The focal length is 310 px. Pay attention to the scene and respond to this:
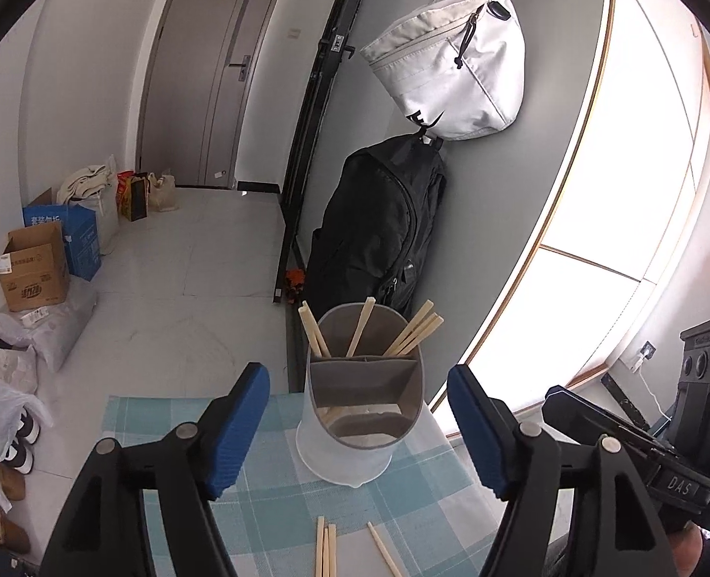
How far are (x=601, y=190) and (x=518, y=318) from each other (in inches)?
10.46

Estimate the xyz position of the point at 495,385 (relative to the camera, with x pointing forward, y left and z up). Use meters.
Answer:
(0.598, -0.309, -0.213)

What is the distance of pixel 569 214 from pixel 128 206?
1.934 m

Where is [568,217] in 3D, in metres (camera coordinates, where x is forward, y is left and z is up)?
(0.360, -0.315, 0.106)

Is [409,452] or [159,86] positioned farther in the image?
[159,86]

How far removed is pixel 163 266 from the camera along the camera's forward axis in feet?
3.843

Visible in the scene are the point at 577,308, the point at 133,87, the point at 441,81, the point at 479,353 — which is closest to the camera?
the point at 441,81

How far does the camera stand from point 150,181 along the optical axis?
1.461 metres

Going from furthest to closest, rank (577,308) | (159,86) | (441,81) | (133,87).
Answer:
1. (159,86)
2. (133,87)
3. (577,308)
4. (441,81)

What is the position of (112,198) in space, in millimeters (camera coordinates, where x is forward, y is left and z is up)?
(1049, 1136, 427)

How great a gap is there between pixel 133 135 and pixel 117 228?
1.028 metres

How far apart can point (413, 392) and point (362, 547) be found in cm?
17.7

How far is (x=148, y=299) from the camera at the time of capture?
0.981 metres

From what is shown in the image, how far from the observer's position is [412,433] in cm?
36.9

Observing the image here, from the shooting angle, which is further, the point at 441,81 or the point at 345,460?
the point at 441,81

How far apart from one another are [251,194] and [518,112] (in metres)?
2.175

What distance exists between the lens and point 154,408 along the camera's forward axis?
0.289 metres

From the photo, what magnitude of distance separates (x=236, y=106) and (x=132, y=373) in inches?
76.91

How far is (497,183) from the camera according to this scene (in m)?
0.396

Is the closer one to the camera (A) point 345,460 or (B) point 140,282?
(A) point 345,460

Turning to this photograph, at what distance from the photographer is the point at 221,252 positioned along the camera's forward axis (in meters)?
1.387

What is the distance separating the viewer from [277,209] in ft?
6.662

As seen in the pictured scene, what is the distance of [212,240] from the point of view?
4.799ft
